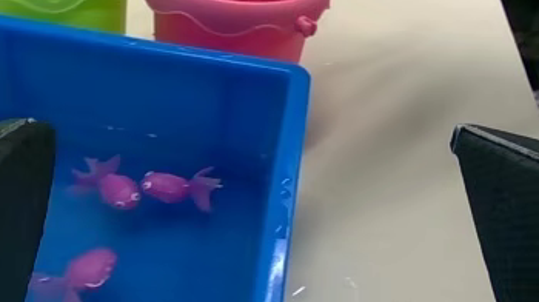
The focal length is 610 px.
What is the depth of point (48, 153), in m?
0.10
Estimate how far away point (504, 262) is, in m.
0.09
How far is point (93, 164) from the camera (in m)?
0.31
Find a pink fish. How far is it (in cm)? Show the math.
Position in the image: (170, 188)
Edges: (146, 175), (212, 191)
Size in pixels = √((212 − 146)² + (191 − 175)²) = 68 px
True size ≈ 3.4 cm
Distance from the camera = focal length × true size ÷ size in pixels = 610 × 3.4 ÷ 68 = 30.5 cm
